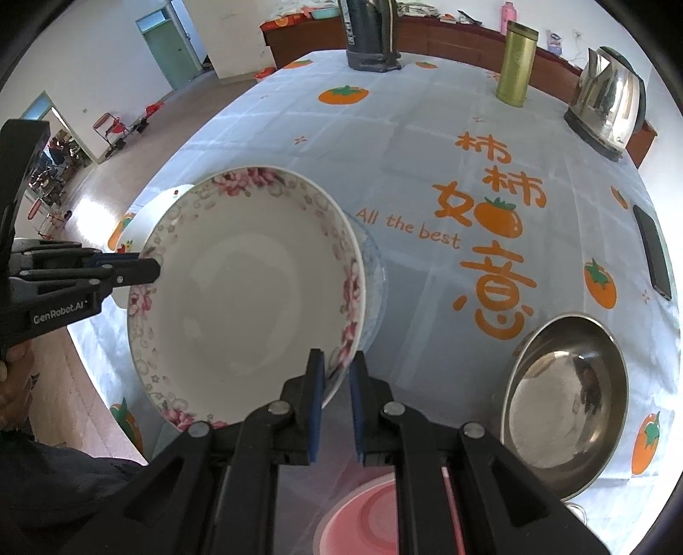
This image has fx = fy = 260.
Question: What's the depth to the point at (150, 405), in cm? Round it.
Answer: 20 centimeters

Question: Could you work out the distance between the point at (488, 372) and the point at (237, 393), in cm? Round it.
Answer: 18 centimeters

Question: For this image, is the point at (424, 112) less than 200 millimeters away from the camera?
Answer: nope

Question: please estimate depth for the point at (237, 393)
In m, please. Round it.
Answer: 0.15 meters

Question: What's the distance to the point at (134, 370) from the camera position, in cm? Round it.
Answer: 22 centimeters

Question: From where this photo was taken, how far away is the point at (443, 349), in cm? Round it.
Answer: 18 centimeters

